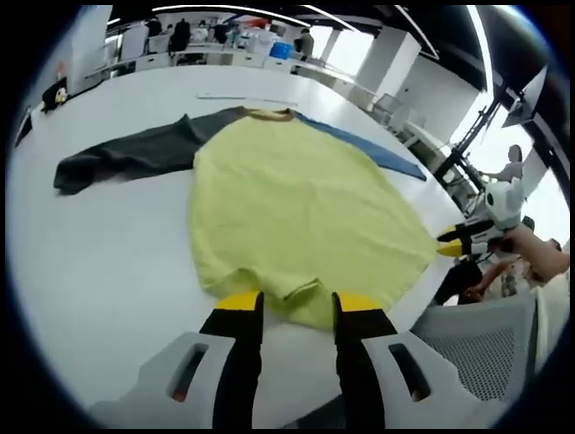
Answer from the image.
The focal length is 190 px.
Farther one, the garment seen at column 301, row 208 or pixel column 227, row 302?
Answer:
The garment seen at column 301, row 208.
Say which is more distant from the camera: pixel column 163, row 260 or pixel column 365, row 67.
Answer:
Pixel column 365, row 67.
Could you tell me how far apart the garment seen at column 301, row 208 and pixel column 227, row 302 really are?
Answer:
About 6.0 inches.
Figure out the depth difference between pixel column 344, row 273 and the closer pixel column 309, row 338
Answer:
About 2.1 inches.
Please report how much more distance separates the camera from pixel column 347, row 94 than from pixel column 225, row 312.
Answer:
About 101.4 inches.
